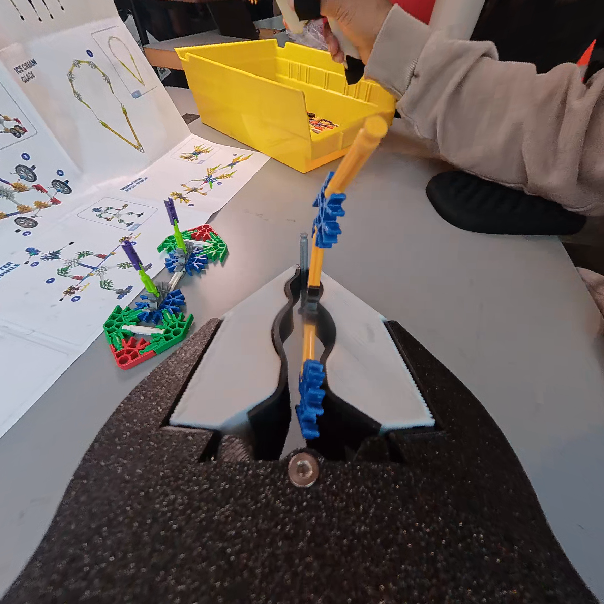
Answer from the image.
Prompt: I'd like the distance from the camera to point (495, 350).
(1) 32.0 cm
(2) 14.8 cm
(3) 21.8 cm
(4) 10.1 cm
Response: 3

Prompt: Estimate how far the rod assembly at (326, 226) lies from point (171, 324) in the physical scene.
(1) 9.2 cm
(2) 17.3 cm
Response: 2

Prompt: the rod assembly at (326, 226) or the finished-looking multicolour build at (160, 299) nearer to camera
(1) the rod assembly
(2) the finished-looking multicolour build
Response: 1

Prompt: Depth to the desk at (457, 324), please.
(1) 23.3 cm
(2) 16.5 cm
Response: 1

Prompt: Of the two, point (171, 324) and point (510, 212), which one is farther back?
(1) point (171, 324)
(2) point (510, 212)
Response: 2

